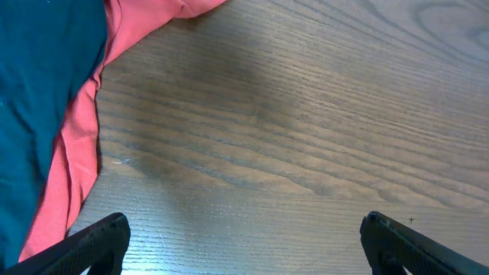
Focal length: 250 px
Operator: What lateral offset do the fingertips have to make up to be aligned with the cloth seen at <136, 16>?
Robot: 9.4 centimeters to the left
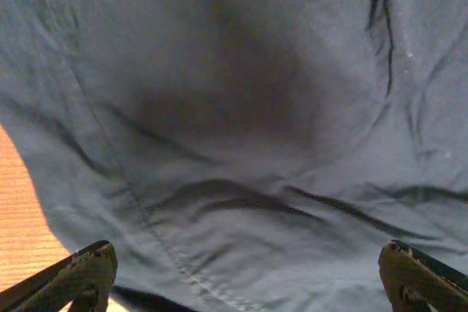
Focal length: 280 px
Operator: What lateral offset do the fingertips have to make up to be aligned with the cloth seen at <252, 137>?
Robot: 0.2 centimeters to the right
